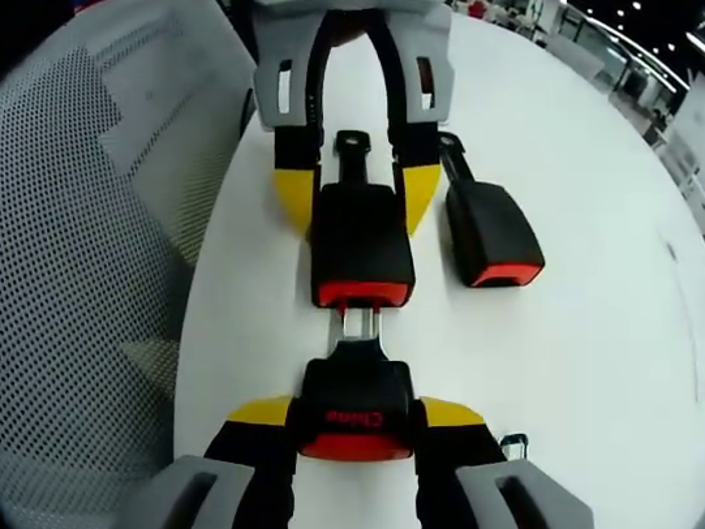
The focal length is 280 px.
> Guess how far point (485,425) is from the lens. Reply in plain English.
Point (485,425) has a depth from the camera of 77 millimetres.
> Guess how far point (546,246) is from the lens. Reply in plain English.
The image puts point (546,246) at a depth of 189 millimetres.
> Is point (342,252) in excess of 200 millimetres from the lens? Answer yes or no.
No.
